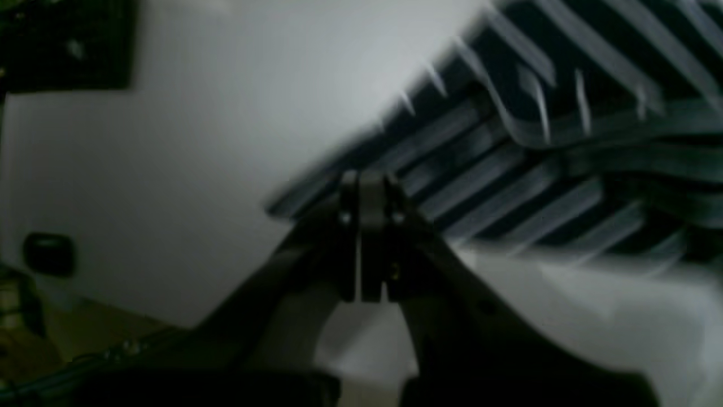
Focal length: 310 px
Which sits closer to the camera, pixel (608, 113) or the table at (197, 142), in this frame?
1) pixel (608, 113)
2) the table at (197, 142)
1) pixel (608, 113)
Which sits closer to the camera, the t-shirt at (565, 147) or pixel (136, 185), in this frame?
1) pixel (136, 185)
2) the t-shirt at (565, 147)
2) the t-shirt at (565, 147)
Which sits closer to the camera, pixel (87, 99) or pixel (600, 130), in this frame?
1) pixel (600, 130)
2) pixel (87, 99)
1) pixel (600, 130)
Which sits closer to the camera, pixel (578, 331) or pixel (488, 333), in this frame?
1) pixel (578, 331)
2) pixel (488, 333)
2) pixel (488, 333)
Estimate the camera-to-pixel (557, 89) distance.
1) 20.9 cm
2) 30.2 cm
1) 20.9 cm
